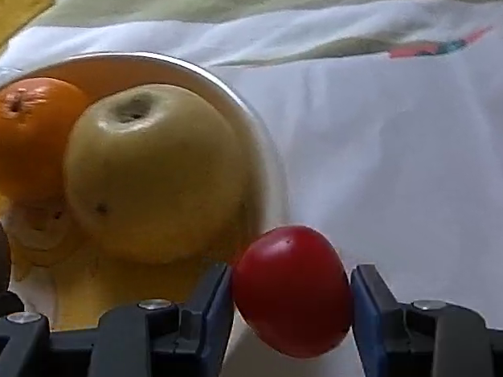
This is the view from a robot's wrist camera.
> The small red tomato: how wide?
Approx. 26 mm.
